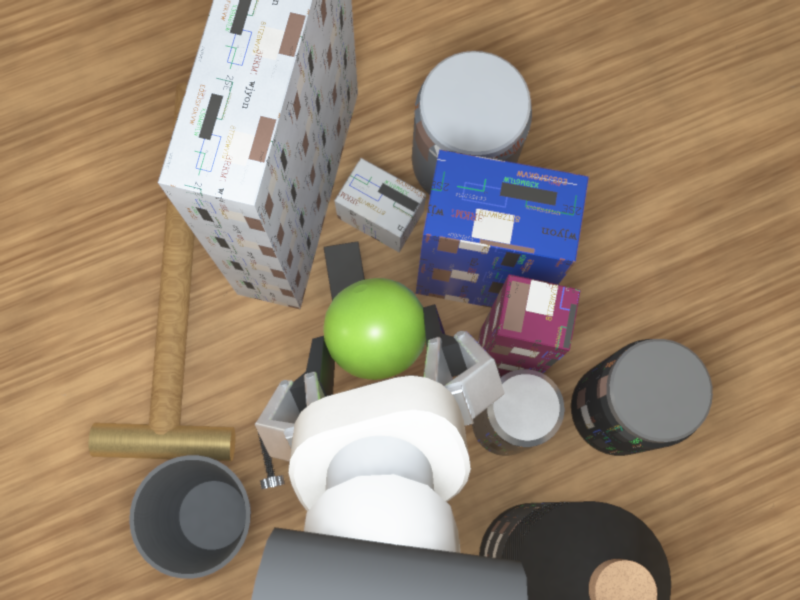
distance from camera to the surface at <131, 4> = 883 millimeters
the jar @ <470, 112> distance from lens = 731 millimeters
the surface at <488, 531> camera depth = 773 millimeters
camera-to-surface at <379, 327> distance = 552 millimeters
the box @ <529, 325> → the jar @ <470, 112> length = 190 millimeters
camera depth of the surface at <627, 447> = 724 millimeters
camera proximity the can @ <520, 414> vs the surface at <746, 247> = the can @ <520, 414>
